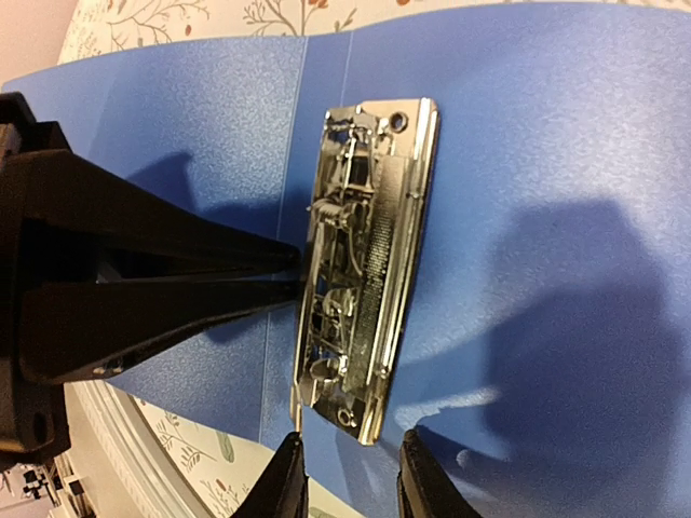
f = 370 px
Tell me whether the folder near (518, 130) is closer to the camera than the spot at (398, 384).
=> Yes
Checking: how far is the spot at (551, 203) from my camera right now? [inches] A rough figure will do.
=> That's 3 in.
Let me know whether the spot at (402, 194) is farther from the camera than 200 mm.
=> No
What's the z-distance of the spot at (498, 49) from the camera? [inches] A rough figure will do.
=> I'd say 3 in.
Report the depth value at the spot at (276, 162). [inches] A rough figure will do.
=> That's 5 in.
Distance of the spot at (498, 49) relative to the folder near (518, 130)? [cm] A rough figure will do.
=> The distance is about 2 cm.
